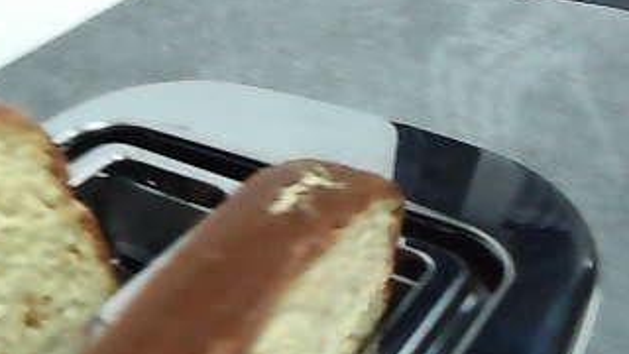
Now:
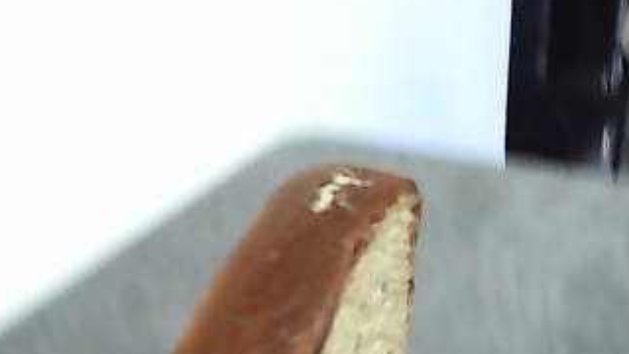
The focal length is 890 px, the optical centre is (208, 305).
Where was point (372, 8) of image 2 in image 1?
out of view
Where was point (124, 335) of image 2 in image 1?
hidden
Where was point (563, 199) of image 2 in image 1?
[519, 16]
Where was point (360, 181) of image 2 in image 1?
moved
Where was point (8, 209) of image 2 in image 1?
out of view
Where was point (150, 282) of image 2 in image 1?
[67, 88]
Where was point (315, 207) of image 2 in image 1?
moved
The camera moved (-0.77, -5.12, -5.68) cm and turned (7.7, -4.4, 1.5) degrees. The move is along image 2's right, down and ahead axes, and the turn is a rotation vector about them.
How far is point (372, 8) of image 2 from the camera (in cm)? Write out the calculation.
Same point in image 1: out of view, so can't triangulate
Depth ≈ 110.6 cm
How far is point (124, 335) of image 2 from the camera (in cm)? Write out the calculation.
Same point in image 1: hidden, so can't triangulate
Depth ≈ 70.0 cm
